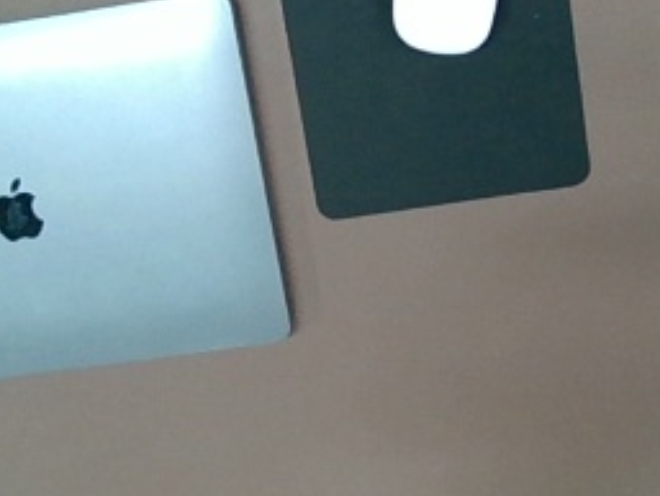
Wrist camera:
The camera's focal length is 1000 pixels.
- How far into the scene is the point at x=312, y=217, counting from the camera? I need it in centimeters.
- 60.5 cm.
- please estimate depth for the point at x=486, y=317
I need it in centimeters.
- 61.0 cm.
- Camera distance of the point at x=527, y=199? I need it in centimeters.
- 58.8 cm.
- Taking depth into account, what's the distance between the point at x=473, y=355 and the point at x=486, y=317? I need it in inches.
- 1.0 in.
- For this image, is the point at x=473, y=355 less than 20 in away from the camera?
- No.
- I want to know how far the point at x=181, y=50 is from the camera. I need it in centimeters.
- 57.9 cm.
